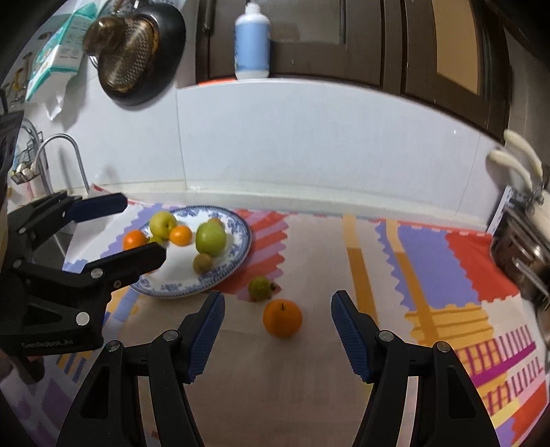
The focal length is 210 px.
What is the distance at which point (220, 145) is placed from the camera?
0.33m

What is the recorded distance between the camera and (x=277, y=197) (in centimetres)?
36.7

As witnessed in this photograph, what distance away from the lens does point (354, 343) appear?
78 mm

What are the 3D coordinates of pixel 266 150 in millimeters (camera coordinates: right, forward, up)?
(-19, 333, 143)

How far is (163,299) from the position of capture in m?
0.23

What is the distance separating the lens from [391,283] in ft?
0.85

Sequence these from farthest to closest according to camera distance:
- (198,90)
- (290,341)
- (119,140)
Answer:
(119,140), (198,90), (290,341)

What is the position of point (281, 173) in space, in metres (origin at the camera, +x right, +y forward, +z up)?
(0.005, 0.355, 0.109)

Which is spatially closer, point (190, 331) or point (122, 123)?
point (190, 331)

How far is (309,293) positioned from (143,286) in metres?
0.21

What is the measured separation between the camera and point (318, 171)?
1.130 ft

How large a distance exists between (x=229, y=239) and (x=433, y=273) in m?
0.33

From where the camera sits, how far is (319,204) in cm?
36.3

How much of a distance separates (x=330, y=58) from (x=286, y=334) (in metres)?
0.43

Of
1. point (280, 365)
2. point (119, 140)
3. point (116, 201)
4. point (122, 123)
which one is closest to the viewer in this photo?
point (116, 201)

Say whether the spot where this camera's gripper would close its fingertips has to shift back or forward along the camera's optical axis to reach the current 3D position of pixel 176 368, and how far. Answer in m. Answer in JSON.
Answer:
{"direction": "back", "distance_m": 0.071}

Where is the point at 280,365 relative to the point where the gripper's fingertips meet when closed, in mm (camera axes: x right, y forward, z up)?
(1, 47, -87)

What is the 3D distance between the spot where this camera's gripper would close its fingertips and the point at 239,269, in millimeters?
160

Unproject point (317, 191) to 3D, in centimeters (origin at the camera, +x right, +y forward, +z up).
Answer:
(6.9, 36.3, 7.9)

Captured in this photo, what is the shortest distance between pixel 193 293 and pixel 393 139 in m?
0.37

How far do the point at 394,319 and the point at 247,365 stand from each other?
6.91 inches

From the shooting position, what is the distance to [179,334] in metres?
0.07

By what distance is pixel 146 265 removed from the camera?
103 mm

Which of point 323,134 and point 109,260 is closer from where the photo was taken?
point 109,260

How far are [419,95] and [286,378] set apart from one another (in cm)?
49.6

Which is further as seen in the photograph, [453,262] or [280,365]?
[453,262]

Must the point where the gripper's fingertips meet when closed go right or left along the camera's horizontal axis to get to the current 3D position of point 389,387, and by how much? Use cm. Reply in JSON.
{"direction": "right", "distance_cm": 3.4}
